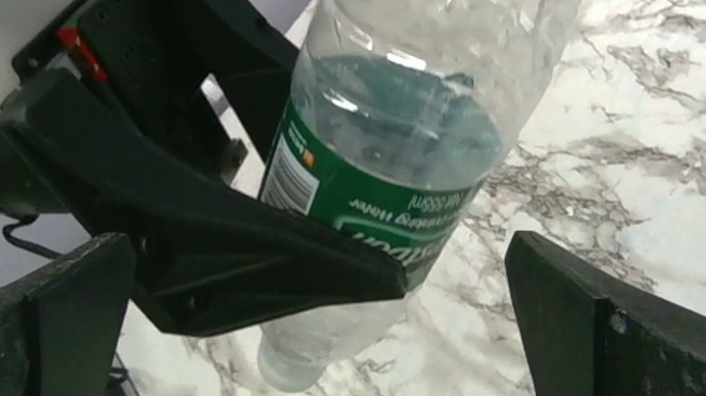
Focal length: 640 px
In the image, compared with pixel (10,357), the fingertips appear higher.
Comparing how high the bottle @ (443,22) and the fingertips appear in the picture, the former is higher.
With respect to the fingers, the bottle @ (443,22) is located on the right.
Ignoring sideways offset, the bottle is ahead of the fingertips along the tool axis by 3.9 cm.
